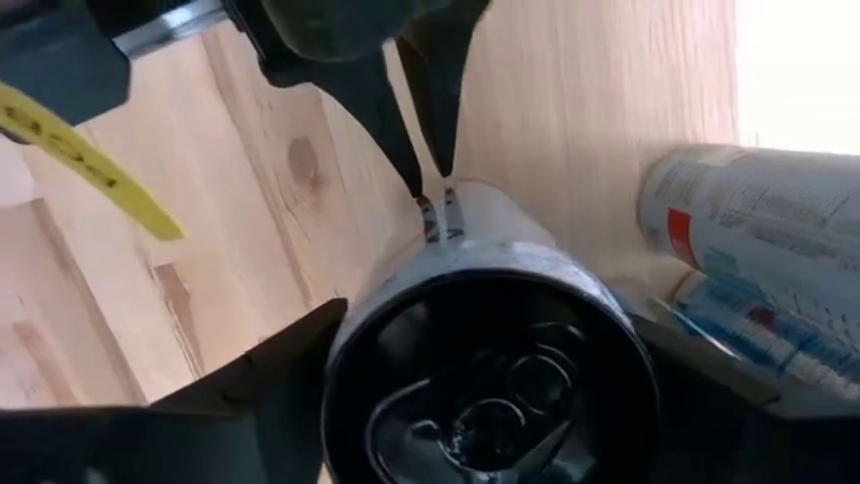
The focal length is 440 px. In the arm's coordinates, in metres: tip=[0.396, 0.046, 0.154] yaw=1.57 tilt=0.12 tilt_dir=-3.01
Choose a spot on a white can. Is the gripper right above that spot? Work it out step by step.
White can: pixel (750, 210)
Spot straight below the gripper: (480, 315)
Gap right in the image ≈ 0.093 m
Gap up in the image ≈ 0.020 m
Image right, in the arm's axes = (cos(yaw), sin(yaw)) = (cos(1.57), sin(1.57)) = (0.001, 1.000)
Image up, in the arm's axes = (-sin(yaw), cos(yaw)) = (-1.000, 0.001)
Move = gap right × image right + gap up × image up = 0.093 × (0.001, 1.000) + 0.020 × (-1.000, 0.001) = (-0.020, 0.093) m
Goal = tip + move = (0.396, 0.046) + (-0.020, 0.093) = (0.376, 0.139) m
Length of the move = √((-0.020)² + 0.093²) = 0.095 m
Lined up (within 0.02 m)? 0.095 ≥ 0.02, so no
